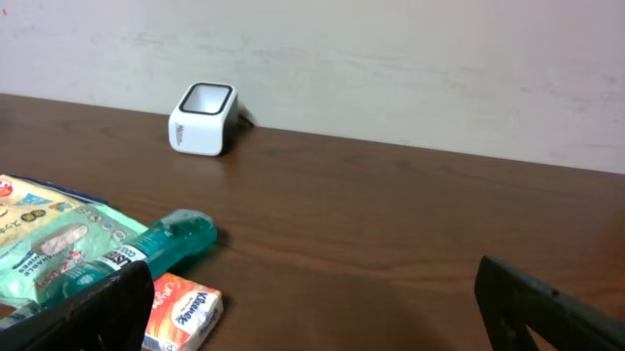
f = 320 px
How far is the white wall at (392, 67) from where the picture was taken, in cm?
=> 51.4 cm
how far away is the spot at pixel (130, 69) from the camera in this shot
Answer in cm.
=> 58.7 cm
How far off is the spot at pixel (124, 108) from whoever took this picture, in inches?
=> 24.8 in
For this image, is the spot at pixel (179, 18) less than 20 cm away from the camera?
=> nope
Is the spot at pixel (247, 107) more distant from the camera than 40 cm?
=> yep
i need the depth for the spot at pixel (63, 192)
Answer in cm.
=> 35.4 cm
